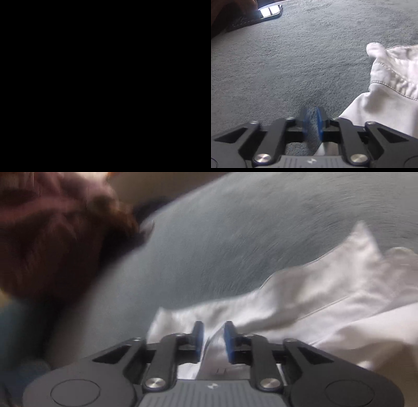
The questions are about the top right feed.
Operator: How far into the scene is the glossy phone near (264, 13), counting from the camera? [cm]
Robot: The camera is 37.6 cm from the glossy phone near (264, 13).
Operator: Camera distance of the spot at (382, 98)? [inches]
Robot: Maybe 6.3 in.
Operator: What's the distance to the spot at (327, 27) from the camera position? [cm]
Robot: It's about 29.0 cm away.
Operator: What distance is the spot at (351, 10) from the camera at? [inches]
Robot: About 13.1 in.
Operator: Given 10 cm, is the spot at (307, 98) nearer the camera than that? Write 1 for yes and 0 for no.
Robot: 0
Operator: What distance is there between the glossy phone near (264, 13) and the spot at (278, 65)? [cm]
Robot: Roughly 22.3 cm.
